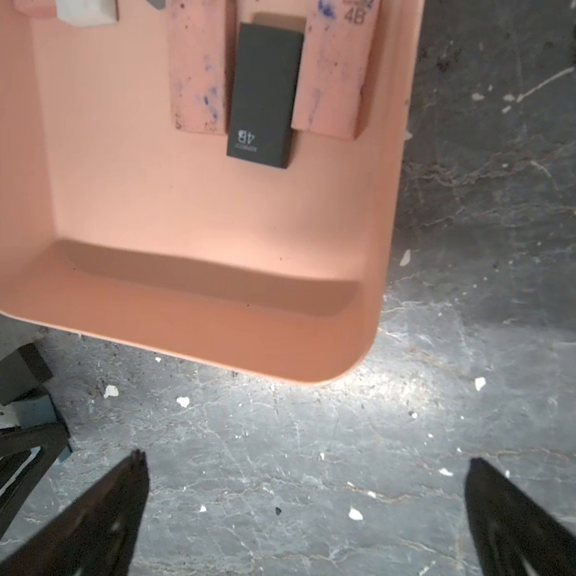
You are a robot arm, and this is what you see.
Q1. The black eraser located at (x=267, y=63) stays where it is. Does the salmon-pink storage box located at (x=126, y=236) need to be moved left or right to reach it?
A1. right

Q2. If the robot picked up the pink eraser located at (x=341, y=20), would it need to carry it left or right to reach the salmon-pink storage box located at (x=126, y=236)?
A2. left

Q3. If the gripper moves 20 centimetres straight forward, do its fingertips overshoot the position level with the black eraser located at (x=267, y=63)?
A3. yep

Q4. Which vertical direction in the image should the gripper move in to avoid contact with the pink eraser located at (x=341, y=20)?
A4. down

Q5. The pink eraser located at (x=341, y=20) stays put; to reach it, must the salmon-pink storage box located at (x=126, y=236) move farther from the camera or closer to it?
A5. closer

